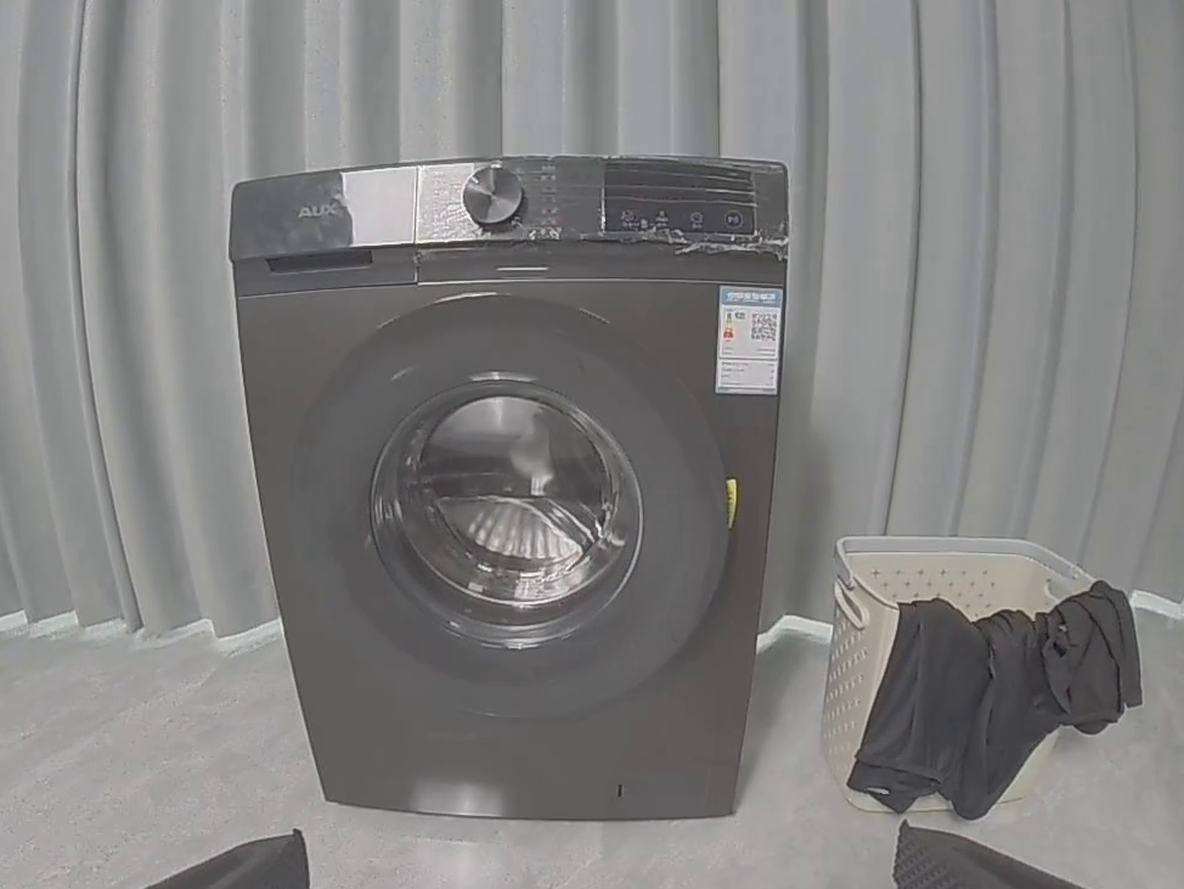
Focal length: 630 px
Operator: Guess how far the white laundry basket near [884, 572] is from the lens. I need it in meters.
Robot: Around 0.949m.
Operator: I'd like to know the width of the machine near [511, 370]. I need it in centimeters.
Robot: Around 57.8cm.
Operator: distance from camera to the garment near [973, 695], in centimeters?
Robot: Around 70.2cm.
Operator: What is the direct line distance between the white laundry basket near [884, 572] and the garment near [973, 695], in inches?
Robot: Around 11.1in.
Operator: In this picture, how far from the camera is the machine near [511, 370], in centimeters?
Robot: Around 61.2cm.
